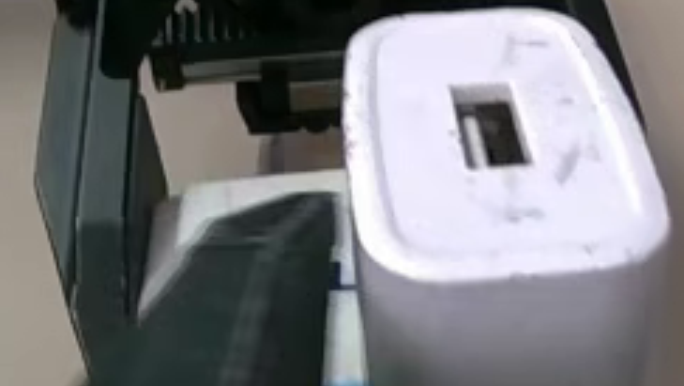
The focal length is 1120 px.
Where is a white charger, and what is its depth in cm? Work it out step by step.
Location: (510, 226)
Edges: (368, 347), (657, 326)
Size in pixels = sqrt((657 - 368)^2 + (347 - 326)^2) = 290 px
True size ≈ 2.2 cm
Depth = focal length * true size / size in pixels = 1120 * 2.2 / 290 = 8.5 cm
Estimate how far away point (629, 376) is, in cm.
8.7
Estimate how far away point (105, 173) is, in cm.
14.5
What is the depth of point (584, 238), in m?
0.080
